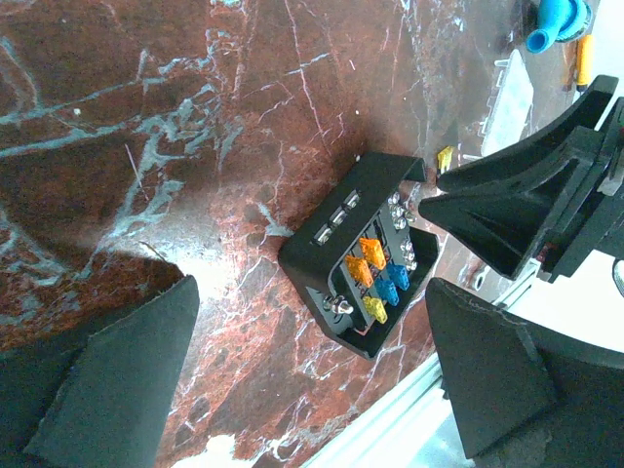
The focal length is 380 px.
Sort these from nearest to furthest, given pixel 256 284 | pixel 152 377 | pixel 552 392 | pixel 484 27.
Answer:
pixel 552 392 → pixel 152 377 → pixel 256 284 → pixel 484 27

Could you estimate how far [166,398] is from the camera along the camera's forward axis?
0.394 ft

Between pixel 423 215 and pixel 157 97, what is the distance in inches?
7.90

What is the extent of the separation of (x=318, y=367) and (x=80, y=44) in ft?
0.662

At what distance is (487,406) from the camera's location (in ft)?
0.327

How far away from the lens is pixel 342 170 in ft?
0.670

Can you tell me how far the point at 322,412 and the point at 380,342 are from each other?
75 millimetres

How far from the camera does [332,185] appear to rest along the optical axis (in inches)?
7.92

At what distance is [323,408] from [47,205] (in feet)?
0.692

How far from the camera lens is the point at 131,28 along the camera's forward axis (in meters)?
0.111

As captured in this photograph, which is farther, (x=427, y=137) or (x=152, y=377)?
(x=427, y=137)

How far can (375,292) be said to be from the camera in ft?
0.708

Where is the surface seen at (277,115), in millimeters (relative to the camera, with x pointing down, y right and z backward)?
(-51, -15, -161)

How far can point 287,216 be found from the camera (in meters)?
0.182

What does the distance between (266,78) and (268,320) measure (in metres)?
0.113

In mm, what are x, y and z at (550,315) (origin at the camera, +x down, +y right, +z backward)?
(151, 447, -713)

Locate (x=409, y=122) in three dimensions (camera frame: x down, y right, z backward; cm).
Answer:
(-7.2, 6.2, -24.2)

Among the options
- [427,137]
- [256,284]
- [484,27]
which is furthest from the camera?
[484,27]

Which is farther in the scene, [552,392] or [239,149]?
[239,149]

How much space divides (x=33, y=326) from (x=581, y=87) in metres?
0.695

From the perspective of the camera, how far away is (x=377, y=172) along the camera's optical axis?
19.7 cm

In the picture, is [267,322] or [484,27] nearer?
[267,322]

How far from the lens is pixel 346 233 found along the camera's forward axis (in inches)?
6.88
